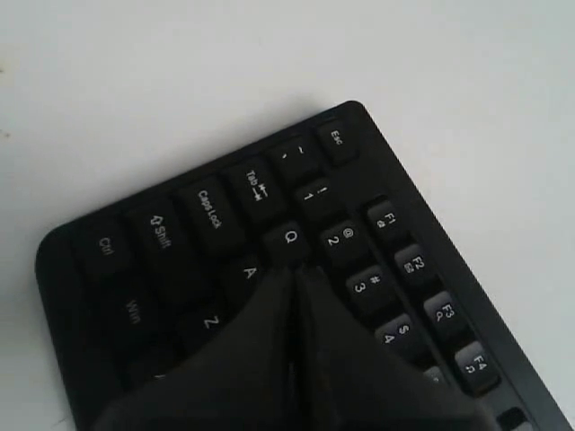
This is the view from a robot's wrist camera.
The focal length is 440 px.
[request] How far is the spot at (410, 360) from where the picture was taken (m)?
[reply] 0.149
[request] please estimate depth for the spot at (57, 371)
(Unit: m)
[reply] 0.156
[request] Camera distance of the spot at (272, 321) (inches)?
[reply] 3.4
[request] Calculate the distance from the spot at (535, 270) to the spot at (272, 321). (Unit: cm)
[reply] 14.5
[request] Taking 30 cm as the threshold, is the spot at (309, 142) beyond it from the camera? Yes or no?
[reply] no
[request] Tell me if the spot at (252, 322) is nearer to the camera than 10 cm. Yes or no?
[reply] yes
